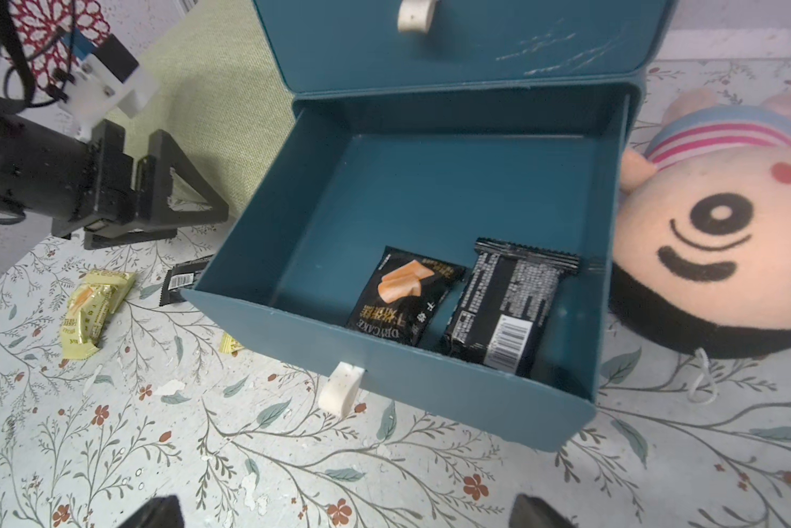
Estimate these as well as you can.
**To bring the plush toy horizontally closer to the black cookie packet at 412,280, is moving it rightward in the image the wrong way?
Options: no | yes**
yes

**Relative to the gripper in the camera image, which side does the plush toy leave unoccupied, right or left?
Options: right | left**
left

